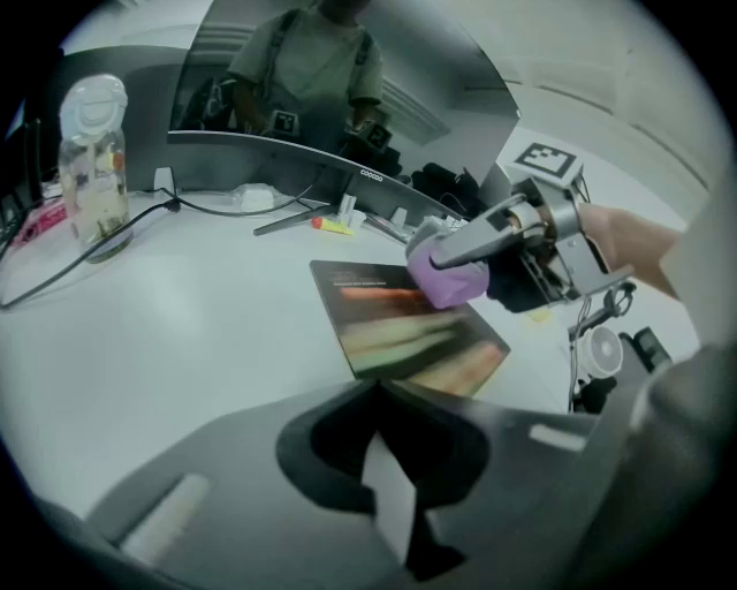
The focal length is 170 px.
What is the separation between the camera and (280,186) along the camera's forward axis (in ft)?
0.925

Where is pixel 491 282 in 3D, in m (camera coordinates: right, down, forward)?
(0.131, -0.013, 0.170)

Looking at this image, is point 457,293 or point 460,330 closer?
point 457,293

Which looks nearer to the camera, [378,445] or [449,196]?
[378,445]

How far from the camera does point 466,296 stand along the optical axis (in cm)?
16.9

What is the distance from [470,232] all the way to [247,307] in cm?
19.9

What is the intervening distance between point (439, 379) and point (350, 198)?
31.0cm

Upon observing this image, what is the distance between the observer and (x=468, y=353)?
0.177 m

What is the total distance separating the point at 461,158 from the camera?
0.299 metres

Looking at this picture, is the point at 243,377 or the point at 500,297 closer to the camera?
the point at 243,377

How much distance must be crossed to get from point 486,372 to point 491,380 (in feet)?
0.034

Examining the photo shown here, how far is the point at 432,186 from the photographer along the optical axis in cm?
33.1

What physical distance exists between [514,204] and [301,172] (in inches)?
13.01

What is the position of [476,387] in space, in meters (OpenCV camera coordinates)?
(0.101, 0.091, 0.143)

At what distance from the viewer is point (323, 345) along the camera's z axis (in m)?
0.125

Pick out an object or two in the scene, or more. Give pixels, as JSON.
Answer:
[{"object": "curved monitor", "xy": [347, 105]}]

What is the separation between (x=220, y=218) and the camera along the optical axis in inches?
7.82

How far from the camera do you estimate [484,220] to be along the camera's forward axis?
13.1cm
